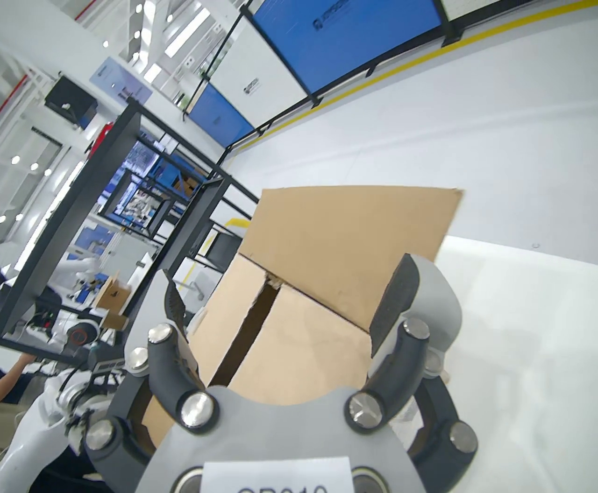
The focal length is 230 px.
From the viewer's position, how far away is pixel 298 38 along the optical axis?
209.9cm

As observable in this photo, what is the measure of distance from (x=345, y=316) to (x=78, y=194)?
30.45 inches

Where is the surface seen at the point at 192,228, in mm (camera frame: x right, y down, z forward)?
(-355, -58, 795)

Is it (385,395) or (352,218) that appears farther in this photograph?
(352,218)

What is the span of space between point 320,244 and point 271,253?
0.090m

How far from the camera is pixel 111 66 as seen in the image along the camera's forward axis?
253.0 cm

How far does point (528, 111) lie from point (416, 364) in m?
1.521

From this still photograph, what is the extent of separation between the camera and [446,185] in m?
1.046

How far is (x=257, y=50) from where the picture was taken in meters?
2.415

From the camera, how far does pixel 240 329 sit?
0.269m

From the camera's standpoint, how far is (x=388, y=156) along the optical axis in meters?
1.424

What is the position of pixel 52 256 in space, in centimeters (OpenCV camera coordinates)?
(-75.6, 3.3, 67.0)

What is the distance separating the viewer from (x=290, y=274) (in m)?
0.266

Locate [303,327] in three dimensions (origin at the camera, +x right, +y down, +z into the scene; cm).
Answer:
(0.9, 7.5, 20.8)

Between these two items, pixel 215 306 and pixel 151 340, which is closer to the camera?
pixel 151 340

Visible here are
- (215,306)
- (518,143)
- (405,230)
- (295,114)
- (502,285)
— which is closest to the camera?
(405,230)

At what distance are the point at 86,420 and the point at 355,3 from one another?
8.710 feet

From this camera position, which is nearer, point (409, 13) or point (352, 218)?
point (352, 218)

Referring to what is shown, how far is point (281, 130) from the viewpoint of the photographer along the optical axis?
123.99 inches

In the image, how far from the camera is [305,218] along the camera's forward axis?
28.3cm

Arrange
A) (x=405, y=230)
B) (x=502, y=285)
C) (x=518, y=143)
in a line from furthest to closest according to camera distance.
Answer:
(x=518, y=143) → (x=502, y=285) → (x=405, y=230)

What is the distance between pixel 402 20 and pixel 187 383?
98.29 inches

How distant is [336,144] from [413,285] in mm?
2093
